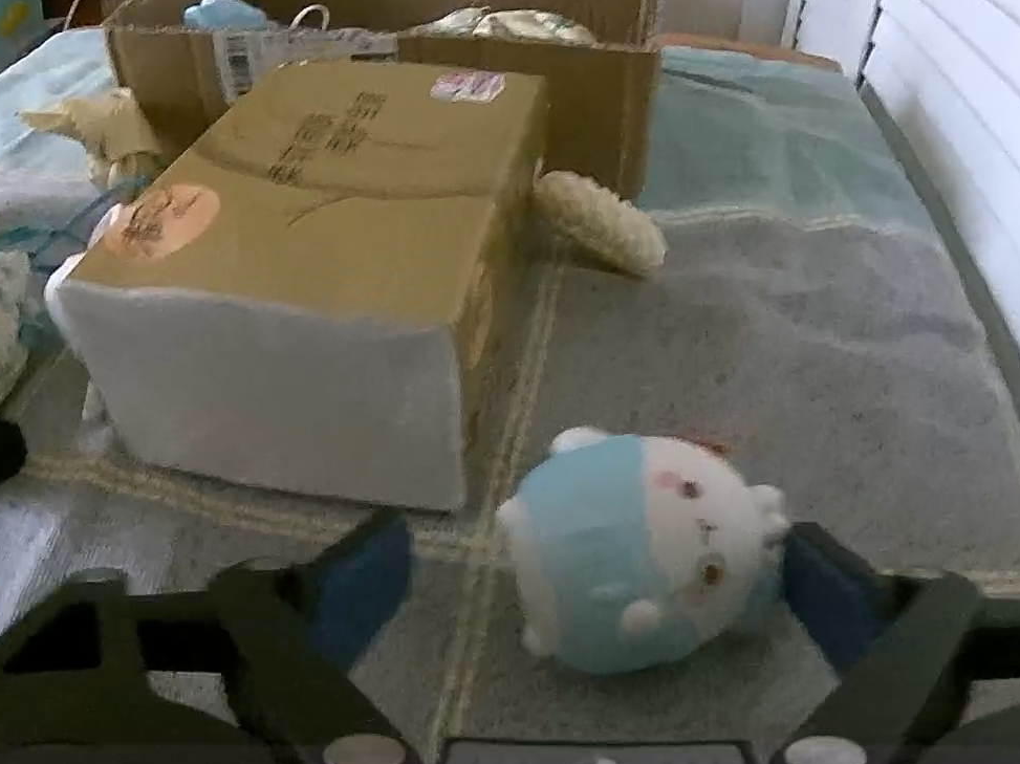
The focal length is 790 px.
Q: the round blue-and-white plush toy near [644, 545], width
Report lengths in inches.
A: Roughly 2.0in.
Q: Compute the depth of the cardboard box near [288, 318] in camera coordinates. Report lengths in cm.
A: It's roughly 14.7cm from the lens.
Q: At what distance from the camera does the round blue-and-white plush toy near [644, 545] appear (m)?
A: That's 0.134m.
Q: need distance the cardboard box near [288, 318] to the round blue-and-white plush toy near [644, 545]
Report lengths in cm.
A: ~8.1cm
